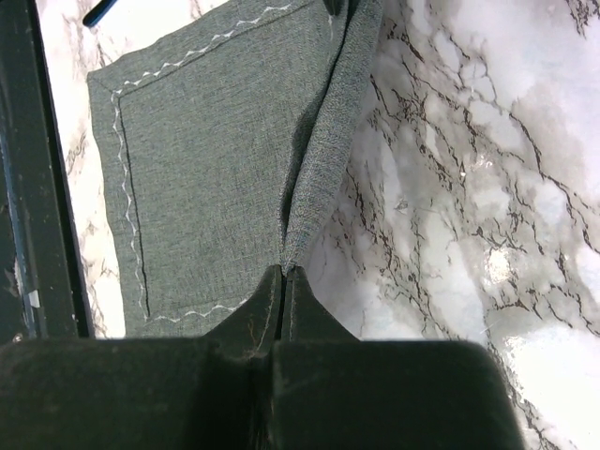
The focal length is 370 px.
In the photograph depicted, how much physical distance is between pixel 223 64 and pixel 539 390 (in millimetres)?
274

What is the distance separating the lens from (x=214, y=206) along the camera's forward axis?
26.1 cm

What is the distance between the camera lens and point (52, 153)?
331 millimetres

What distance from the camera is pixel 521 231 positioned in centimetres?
18.8

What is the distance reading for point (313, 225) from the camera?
6.21 inches

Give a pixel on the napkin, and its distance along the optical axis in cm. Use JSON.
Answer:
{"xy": [207, 179], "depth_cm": 26.3}

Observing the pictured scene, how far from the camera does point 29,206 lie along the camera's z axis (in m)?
0.344

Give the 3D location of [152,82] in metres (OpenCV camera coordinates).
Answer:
(-0.115, -0.111, 0.279)

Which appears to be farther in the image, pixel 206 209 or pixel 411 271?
pixel 206 209

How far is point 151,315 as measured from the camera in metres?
0.288

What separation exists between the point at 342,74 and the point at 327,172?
0.156 feet

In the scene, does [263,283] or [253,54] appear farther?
[253,54]

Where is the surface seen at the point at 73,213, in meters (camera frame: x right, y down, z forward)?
(-0.202, -0.012, 0.322)

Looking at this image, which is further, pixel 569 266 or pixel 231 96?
pixel 231 96

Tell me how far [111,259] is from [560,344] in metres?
0.315

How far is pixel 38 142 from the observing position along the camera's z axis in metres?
0.337

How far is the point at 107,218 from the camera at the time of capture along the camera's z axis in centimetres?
30.4

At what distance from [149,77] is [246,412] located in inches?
11.27
